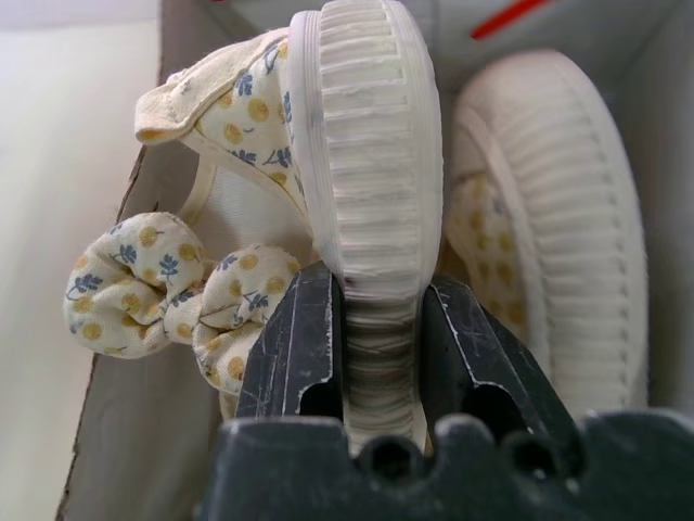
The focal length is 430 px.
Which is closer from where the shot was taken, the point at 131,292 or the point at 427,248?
the point at 427,248

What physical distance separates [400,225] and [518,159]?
0.128 feet

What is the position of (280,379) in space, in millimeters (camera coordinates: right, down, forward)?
(-9, 17, 61)

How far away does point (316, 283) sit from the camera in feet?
0.258

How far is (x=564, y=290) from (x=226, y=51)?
3.70 inches

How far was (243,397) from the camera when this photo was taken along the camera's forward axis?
0.198ft

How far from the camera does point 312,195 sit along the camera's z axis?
0.266ft

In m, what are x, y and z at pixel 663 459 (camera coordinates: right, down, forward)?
(0.040, 0.025, 0.053)

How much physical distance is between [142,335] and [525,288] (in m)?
0.099

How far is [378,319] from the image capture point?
79 millimetres

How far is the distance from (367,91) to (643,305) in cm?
7.2

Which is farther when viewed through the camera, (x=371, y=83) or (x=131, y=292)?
(x=131, y=292)

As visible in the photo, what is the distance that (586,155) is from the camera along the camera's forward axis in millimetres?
90

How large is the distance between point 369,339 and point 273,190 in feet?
0.158

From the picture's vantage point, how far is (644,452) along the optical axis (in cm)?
5.4

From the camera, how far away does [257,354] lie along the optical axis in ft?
0.218

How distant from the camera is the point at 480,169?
0.337 ft

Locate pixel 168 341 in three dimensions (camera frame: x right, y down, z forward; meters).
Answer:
(-0.048, 0.022, 0.118)

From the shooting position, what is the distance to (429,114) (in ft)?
0.249

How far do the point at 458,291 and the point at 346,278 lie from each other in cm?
2.0
